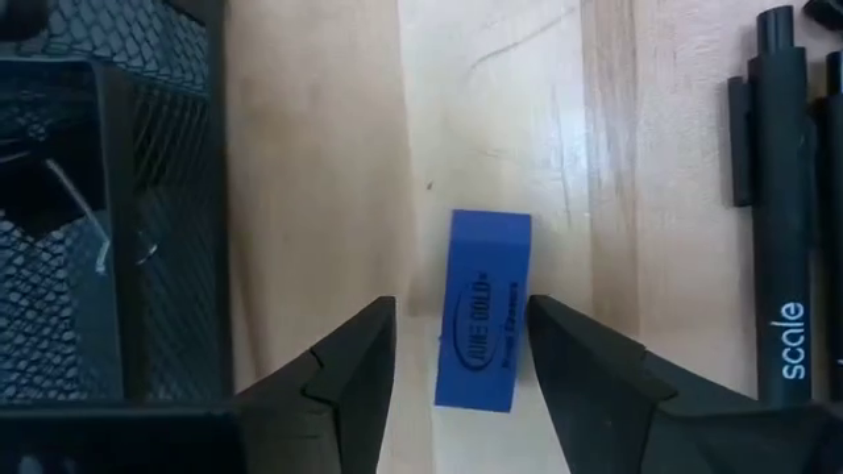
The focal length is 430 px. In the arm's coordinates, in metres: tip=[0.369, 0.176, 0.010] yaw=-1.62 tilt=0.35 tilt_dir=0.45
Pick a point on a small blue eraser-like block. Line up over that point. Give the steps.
Small blue eraser-like block: at (486, 310)
Where the gripper would land: (464, 315)
Gap right in the image: about 0.006 m
Gap up in the image: about 0.003 m
Image right, in the arm's axes = (cos(yaw), sin(yaw)) = (cos(-1.62), sin(-1.62)) = (-0.049, -0.999)
Image up, in the arm's axes = (-sin(yaw), cos(yaw)) = (0.999, -0.049)
Move = gap right * image right + gap up * image up = 0.006 * (-0.049, -0.999) + 0.003 * (0.999, -0.049) = (0.003, -0.006) m
Target = tip + move = (0.369, 0.176) + (0.003, -0.006) = (0.372, 0.170) m
Distance to move = sqrt(0.003^2 + (-0.006)^2) = 0.007 m
Lined up before moving (within 0.02 m)? 0.007 < 0.02, so yes
